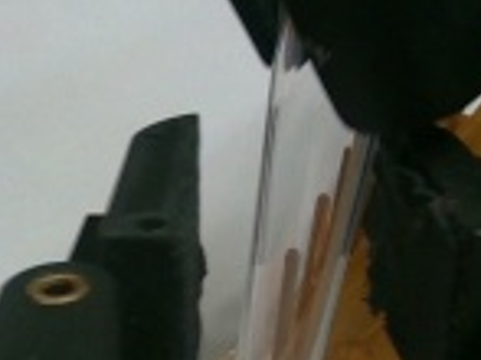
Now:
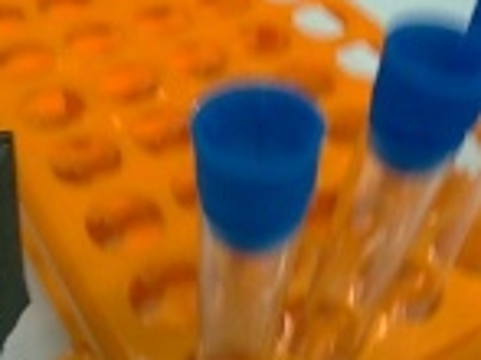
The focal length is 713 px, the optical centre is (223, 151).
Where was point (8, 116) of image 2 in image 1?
out of view
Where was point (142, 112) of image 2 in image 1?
out of view
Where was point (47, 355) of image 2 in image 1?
out of view
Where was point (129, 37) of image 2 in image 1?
out of view
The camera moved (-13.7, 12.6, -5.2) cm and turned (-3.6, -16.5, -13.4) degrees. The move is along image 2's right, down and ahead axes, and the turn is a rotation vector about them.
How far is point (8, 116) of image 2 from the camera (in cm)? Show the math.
In image 1: out of view, so can't triangulate
Estimated depth ≈ 18.9 cm
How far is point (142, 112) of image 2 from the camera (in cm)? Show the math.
In image 1: out of view, so can't triangulate
Estimated depth ≈ 19.3 cm
